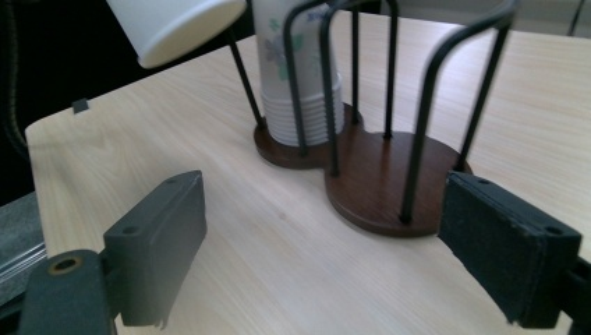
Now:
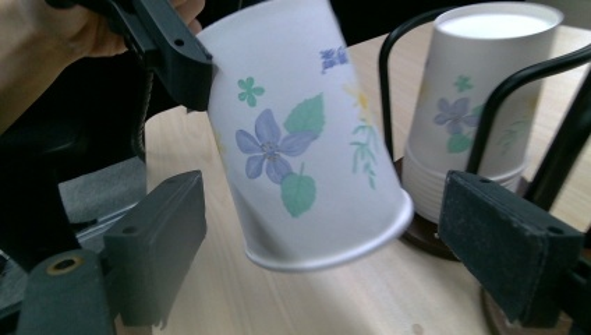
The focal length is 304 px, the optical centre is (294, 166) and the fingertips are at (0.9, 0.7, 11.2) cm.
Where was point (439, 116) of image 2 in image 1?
[269, 54]
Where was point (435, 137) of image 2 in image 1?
[271, 71]
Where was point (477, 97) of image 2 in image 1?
[282, 32]
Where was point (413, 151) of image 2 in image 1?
[263, 91]
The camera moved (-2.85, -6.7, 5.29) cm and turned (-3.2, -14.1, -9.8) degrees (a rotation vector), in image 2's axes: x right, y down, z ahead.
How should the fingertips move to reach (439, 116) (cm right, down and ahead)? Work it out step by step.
In image 1: (269, 54)
Lens distortion: small
Without the rotation = (269, 54) rotated by (3.2, 14.1, 9.8) degrees = (366, 36)
Shift in y = 36 - 116 = -80 px
Pixels from centre = 36 - 166 = -130 px
Depth = (focal length × move down - pixels from centre × move ahead) / shift = (304 × (-6.7) - (-130) × 5.29) / (-80) = (-2036.8 - (-687.7)) / (-80) = -1349.1 / (-80) = 16.9 cm
Right of the camera = (x - centre x) × depth / focal length = (439 - 294) × 16.9 / 304 = 8.1 cm
Down from the camera = (y - centre y) × depth / focal length = (116 - 166) × 16.9 / 304 = -2.8 cm
Offset = (right, down, depth) - fingertips = (8.1, -2.8, 16.9) - (0.9, 0.7, 11.2) = (7.2, -3.5, 5.7) cm
Between the fingers? no
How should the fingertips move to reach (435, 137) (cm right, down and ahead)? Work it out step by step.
In image 1: (271, 71)
Lens distortion: small
Without the rotation = (271, 71) rotated by (3.2, 14.1, 9.8) degrees = (365, 54)
Shift in y = 54 - 137 = -83 px
Pixels from centre = 54 - 166 = -112 px
Depth = (focal length × move down - pixels from centre × move ahead) / shift = (304 × (-6.7) - (-112) × 5.29) / (-83) = (-2036.8 - (-592.48)) / (-83) = -1444.32 / (-83) = 17.4 cm
Right of the camera = (x - centre x) × depth / focal length = (435 - 294) × 17.4 / 304 = 8.1 cm
Down from the camera = (y - centre y) × depth / focal length = (137 - 166) × 17.4 / 304 = -1.7 cm
Offset = (right, down, depth) - fingertips = (8.1, -1.7, 17.4) - (0.9, 0.7, 11.2) = (7.2, -2.4, 6.2) cm
Between the fingers? no
